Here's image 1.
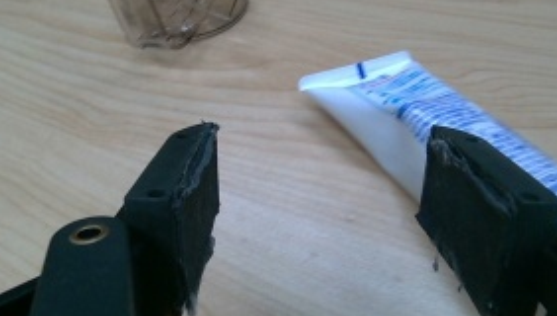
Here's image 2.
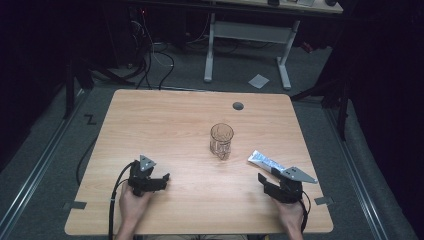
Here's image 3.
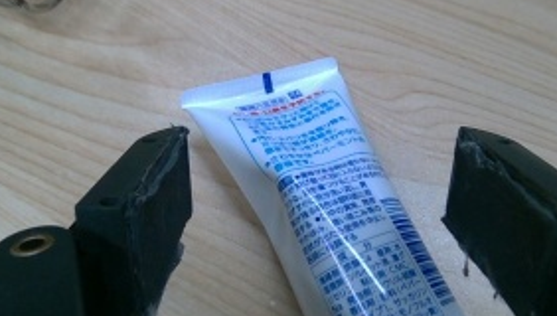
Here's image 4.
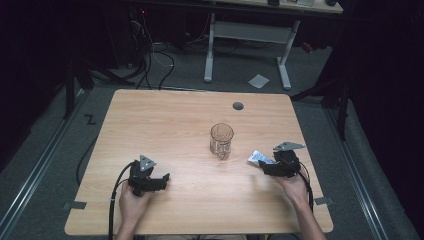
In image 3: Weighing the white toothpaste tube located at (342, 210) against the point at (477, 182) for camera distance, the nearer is the point at (477, 182).
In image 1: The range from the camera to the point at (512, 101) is 196 millimeters.
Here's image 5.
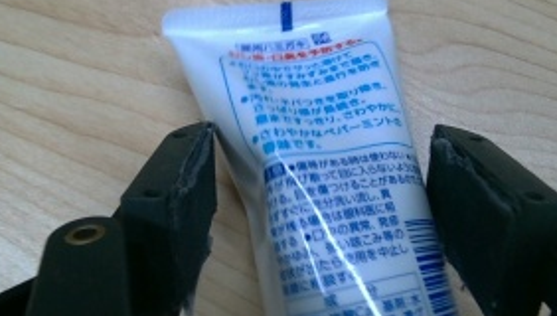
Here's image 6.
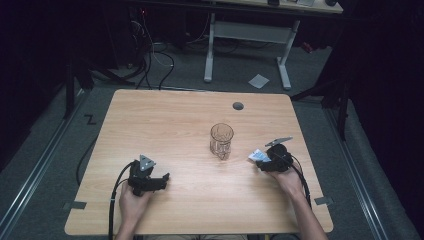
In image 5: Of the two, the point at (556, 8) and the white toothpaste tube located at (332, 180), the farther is the point at (556, 8).
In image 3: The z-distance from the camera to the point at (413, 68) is 177 millimeters.
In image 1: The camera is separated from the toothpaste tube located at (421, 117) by 154 millimeters.
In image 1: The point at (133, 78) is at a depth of 228 millimeters.
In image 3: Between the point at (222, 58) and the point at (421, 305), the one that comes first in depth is the point at (421, 305).
